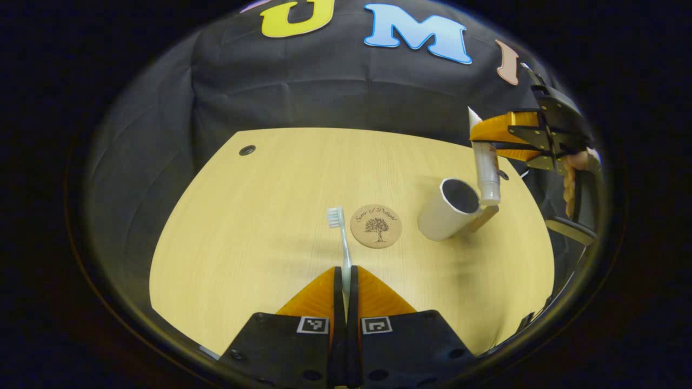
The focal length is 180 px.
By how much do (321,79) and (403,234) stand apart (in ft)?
2.20

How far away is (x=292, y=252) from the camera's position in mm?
277

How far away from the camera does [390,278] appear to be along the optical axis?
0.26 m

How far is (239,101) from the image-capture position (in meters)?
0.59

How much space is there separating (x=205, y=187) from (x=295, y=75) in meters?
0.57

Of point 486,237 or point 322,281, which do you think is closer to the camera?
point 322,281

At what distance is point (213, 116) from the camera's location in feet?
2.11

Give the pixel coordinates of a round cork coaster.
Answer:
(376, 226)

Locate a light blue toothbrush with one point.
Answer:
(347, 256)

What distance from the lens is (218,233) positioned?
0.925ft

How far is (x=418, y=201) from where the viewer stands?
14.09 inches

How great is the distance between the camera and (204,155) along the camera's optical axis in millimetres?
830

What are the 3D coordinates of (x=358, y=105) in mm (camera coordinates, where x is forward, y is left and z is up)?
(600, -55, 428)

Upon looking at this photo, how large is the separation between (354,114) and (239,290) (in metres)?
0.74

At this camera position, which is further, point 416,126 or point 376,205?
point 416,126

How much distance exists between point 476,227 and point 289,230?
378mm

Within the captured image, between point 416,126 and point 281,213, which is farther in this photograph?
point 416,126

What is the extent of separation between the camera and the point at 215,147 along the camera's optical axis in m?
0.81

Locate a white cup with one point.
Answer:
(452, 209)

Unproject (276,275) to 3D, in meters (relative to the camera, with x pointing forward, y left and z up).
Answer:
(0.248, 0.114, -0.144)

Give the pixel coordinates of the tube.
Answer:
[486,168]
